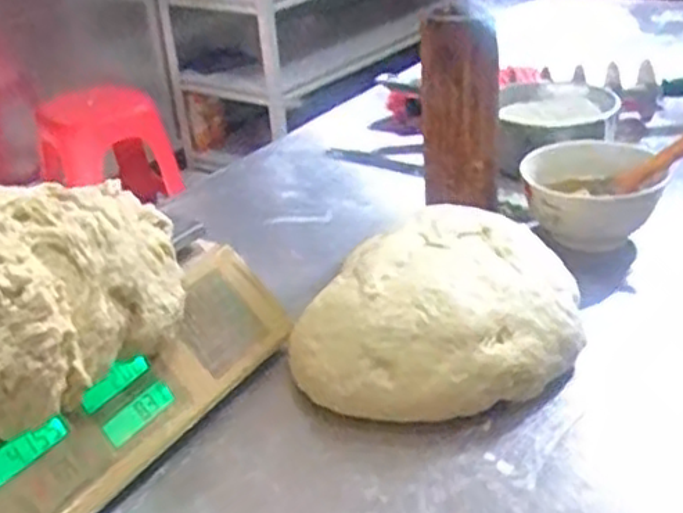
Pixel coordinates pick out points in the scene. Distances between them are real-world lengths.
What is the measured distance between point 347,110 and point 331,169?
195 millimetres

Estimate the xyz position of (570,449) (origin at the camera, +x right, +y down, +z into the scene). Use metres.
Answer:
(0.172, 0.145, 0.649)

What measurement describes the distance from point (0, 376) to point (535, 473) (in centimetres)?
37.9

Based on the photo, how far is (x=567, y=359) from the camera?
28.58 inches

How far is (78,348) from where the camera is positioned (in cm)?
60.2

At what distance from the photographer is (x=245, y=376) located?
2.430 feet

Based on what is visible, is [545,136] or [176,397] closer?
[176,397]

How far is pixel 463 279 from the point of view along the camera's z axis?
0.716 metres

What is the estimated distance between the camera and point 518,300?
0.710 meters

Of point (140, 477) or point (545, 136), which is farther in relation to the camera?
point (545, 136)

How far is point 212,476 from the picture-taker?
65.5 cm

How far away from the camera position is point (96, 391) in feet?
2.088

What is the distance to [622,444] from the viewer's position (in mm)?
653

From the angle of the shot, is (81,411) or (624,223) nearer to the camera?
(81,411)

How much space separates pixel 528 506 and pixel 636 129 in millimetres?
769

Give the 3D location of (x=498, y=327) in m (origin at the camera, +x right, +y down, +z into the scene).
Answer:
(0.125, 0.057, 0.689)

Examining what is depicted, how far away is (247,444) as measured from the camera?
2.237 feet

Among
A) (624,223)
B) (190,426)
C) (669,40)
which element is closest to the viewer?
(190,426)

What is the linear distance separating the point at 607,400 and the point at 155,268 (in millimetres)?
378

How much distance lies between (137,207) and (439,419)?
312 mm

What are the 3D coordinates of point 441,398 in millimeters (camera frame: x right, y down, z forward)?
(77, 110, 668)

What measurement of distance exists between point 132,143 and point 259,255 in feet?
6.423

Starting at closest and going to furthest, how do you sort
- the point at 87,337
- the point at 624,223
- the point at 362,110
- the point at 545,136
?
the point at 87,337 → the point at 624,223 → the point at 545,136 → the point at 362,110
